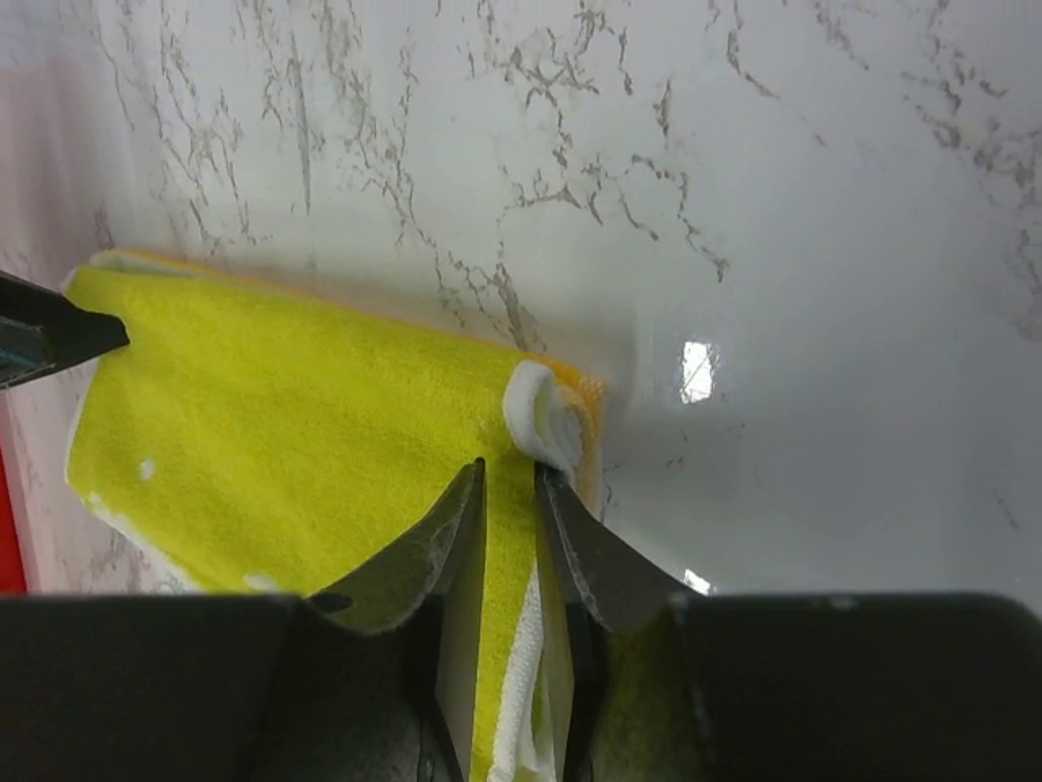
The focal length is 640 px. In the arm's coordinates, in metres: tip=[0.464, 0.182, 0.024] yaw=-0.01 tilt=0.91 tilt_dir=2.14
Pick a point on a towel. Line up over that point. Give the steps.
Towel: at (272, 430)
Where the gripper would land: (509, 481)
Offset right in the image ≈ -0.096 m
Offset up in the image ≈ 0.001 m
Image right, in the arm's axes = (cos(yaw), sin(yaw)) = (cos(-0.01), sin(-0.01)) = (1.000, -0.010)
Image up, in the arm's axes = (-sin(yaw), cos(yaw)) = (0.010, 1.000)
Move = offset right · image right + offset up · image up = -0.096 · (1.000, -0.010) + 0.001 · (0.010, 1.000) = (-0.096, 0.002) m
Goal = tip + move = (0.464, 0.182) + (-0.096, 0.002) = (0.368, 0.184) m
Distance to move = √((-0.096)² + 0.002²) = 0.096 m
Lined up before the move (within 0.02 m)? 0.096 ≥ 0.02, so no
